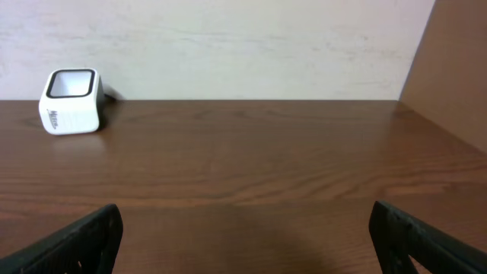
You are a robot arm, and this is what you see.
Question: How far does the arm still need to advance before the fingertips are even with the small white scanner at 71,99 in meters?
Answer: 0.334

Question: For alignment with the small white scanner at 71,99, what lateral step should the arm take in meters?
Answer: 0.293 left

